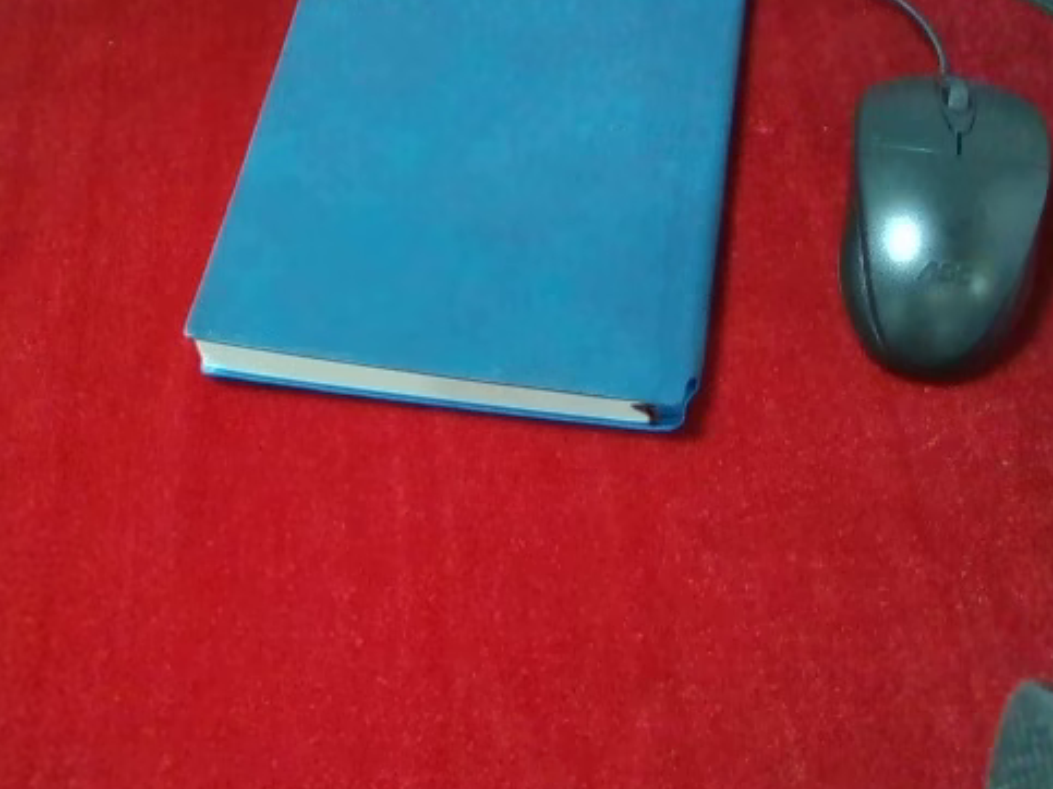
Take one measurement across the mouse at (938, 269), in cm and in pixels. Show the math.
Physical size ≈ 9.6 cm
Endpoints: (927, 378), (960, 79)
Apparent size = √((960 - 927)² + (378 - 79)²) = 301 px
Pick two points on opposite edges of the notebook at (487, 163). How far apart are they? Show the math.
Physical size ≈ 15.4 cm
Endpoints: (254, 136), (722, 191)
Apparent size = √((722 - 254)² + (191 - 136)²) = 471 px
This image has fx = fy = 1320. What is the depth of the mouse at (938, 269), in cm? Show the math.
Depth = focal length · physical size / apparent size = 1320 · 9.6 / 301 = 42.1 cm
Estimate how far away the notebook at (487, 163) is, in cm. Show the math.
Depth = focal length · physical size / apparent size = 1320 · 15.4 / 471 = 43.2 cm
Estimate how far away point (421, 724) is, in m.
0.357
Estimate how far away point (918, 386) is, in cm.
39.5
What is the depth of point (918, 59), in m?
0.460
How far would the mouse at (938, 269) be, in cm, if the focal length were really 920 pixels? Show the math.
Depth = focal length · physical size / apparent size = 920 · 9.6 / 301 = 29.3 cm
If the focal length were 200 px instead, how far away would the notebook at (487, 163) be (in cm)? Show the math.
Depth = focal length · physical size / apparent size = 200 · 15.4 / 471 = 6.5 cm
